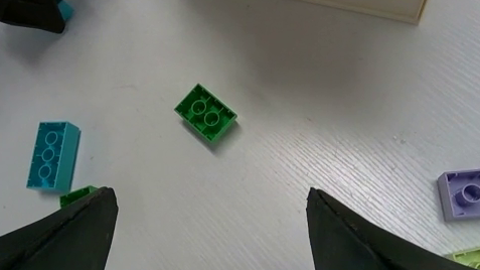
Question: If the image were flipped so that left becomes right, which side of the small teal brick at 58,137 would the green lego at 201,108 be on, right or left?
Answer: left

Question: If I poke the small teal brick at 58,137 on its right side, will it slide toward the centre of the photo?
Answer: no

